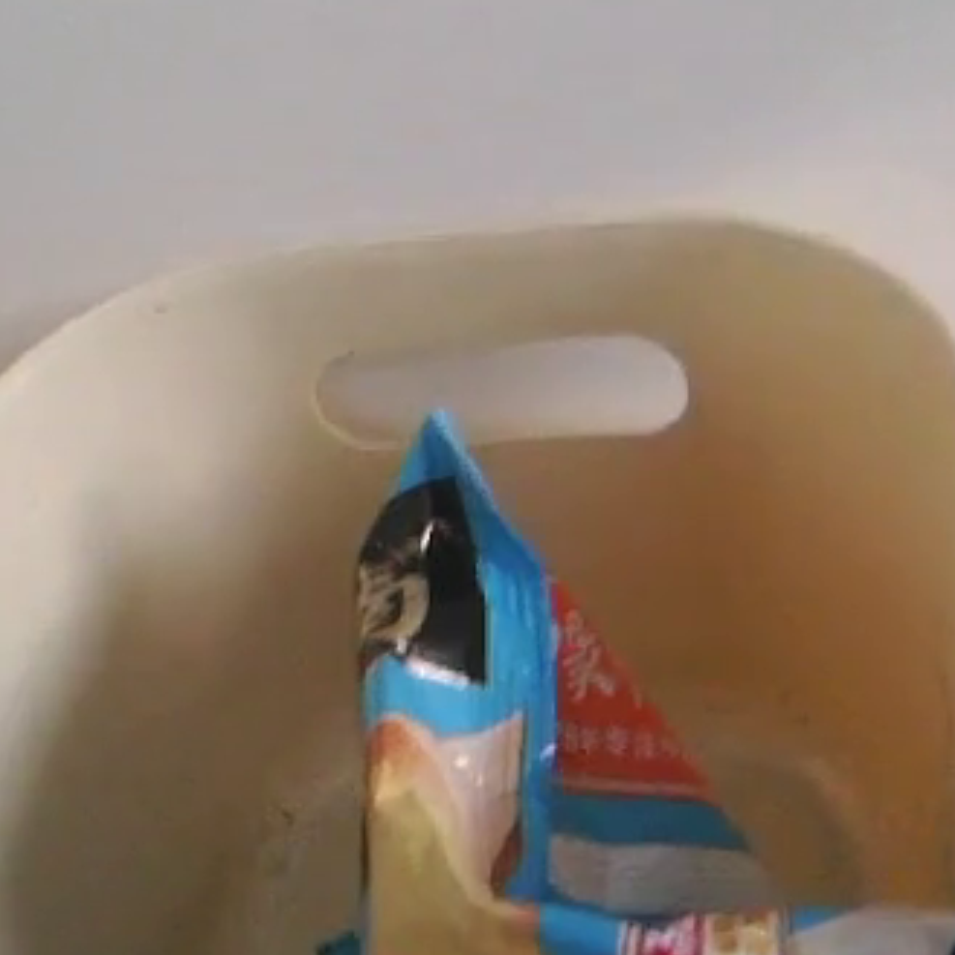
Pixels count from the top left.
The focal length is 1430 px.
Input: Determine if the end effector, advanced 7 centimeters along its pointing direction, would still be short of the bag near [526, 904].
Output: No
